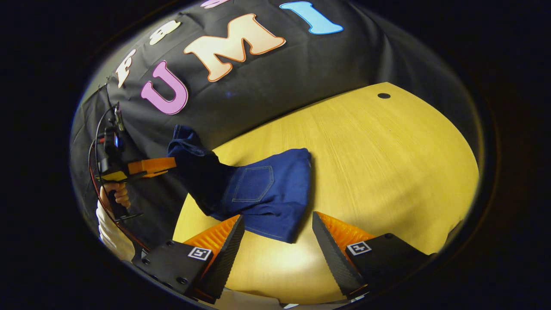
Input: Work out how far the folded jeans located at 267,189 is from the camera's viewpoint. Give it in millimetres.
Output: 312
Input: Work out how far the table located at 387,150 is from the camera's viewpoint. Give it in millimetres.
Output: 245
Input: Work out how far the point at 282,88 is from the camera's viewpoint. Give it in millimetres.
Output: 513
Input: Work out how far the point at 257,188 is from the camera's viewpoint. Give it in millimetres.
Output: 332
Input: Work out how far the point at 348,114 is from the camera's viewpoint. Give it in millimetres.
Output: 405
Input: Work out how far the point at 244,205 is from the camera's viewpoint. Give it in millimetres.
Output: 323
